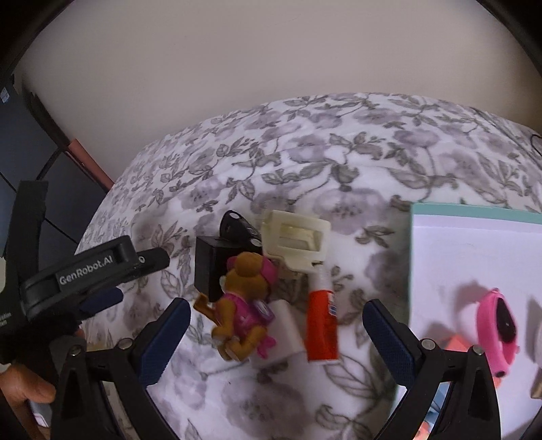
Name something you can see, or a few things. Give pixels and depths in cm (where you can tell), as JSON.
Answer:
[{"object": "black key fob", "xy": [237, 227], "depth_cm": 18.8}, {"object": "black box", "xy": [208, 267], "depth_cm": 16.1}, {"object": "teal-rimmed white tray", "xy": [474, 212]}, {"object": "floral blanket", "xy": [339, 162], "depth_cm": 22.3}, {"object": "pink watch", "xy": [500, 325]}]

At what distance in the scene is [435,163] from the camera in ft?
0.572

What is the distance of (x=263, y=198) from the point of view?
0.781 feet

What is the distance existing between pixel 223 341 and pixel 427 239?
0.566 ft

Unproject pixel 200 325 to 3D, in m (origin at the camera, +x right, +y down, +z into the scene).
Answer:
(-0.073, 0.085, 0.182)

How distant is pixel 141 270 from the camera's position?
0.120m

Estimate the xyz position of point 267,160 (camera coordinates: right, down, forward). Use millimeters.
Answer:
(-9, -103, 262)

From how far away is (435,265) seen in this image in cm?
13.0

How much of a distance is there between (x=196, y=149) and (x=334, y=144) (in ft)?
0.958

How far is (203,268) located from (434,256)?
0.640ft

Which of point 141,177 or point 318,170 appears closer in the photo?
point 318,170

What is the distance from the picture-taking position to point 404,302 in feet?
0.429

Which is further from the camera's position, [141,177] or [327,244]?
[141,177]

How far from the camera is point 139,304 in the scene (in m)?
0.226

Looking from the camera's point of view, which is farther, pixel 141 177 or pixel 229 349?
pixel 141 177

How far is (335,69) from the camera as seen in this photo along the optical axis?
0.292 m

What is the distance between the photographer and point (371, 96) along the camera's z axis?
28.5 cm

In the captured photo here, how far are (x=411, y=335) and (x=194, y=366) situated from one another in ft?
0.596
